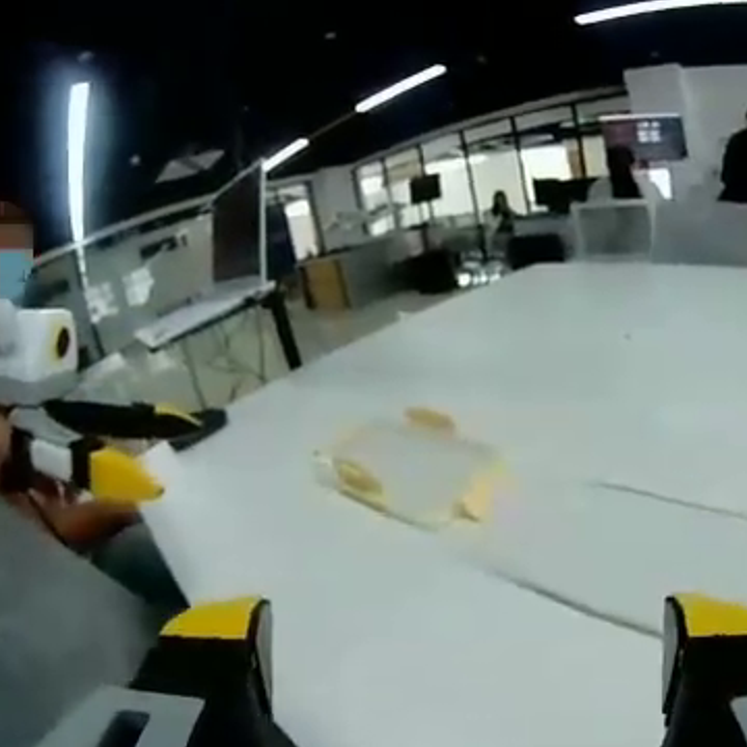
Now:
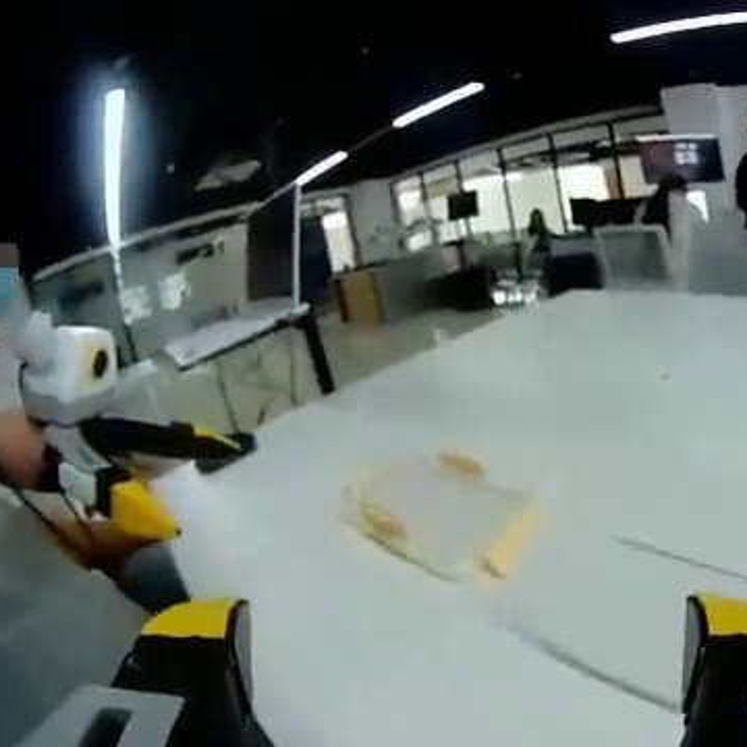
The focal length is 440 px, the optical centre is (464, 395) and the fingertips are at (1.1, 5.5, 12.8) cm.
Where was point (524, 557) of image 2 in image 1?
[499, 503]
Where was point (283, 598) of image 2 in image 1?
[262, 558]
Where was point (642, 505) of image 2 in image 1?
[612, 451]
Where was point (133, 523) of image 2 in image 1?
[114, 488]
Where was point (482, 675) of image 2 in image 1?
[463, 615]
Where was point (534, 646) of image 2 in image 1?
[513, 584]
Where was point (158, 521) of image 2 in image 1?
[141, 481]
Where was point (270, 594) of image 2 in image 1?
[249, 555]
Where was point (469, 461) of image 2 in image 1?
[440, 416]
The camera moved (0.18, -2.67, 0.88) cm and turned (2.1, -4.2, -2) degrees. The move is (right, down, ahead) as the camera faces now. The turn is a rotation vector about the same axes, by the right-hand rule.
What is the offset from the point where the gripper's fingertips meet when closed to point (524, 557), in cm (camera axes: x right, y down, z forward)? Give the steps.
Same point in image 1: (499, 503)
Lens distortion: too large to triangulate
Depth ≈ 31.0 cm
Right of the camera ≈ 4.5 cm
Down from the camera ≈ 12.1 cm
From the fingertips = (right, down, depth) - fingertips = (4.5, 12.1, 31.0) - (1.1, 5.5, 12.8) = (3.4, 6.6, 18.2) cm
If I closed now, would that point be between the fingertips? no
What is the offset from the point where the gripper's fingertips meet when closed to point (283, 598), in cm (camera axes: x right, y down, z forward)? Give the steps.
Same point in image 1: (262, 558)
Lens distortion: too large to triangulate
Depth ≈ 29.9 cm
Right of the camera ≈ -14.3 cm
Down from the camera ≈ 16.0 cm
From the fingertips = (right, down, depth) - fingertips = (-14.3, 16.0, 29.9) - (1.1, 5.5, 12.8) = (-15.4, 10.5, 17.1) cm
If I closed now, would that point be between the fingertips? no
